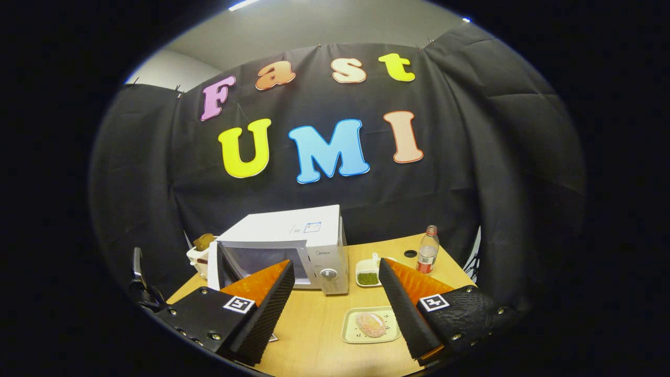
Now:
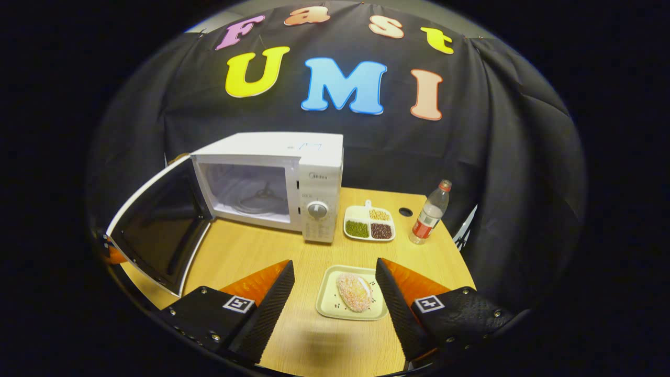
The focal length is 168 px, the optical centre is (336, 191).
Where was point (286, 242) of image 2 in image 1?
[310, 298]
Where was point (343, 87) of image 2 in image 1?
[329, 154]
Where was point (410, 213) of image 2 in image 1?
[415, 254]
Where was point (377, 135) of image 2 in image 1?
[370, 191]
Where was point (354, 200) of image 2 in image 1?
[362, 254]
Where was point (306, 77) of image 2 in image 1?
[294, 151]
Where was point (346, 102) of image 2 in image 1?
[335, 168]
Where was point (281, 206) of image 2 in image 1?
[301, 272]
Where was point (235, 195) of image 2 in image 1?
[260, 265]
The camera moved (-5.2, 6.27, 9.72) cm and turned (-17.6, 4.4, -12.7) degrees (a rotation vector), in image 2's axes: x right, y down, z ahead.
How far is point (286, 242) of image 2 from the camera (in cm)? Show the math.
Match in image 1: (310, 298)
Lens distortion: too large to triangulate
Depth ≈ 41.4 cm
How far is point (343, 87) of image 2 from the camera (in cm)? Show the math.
Match in image 1: (329, 154)
Lens distortion: too large to triangulate
Depth ≈ 56.7 cm
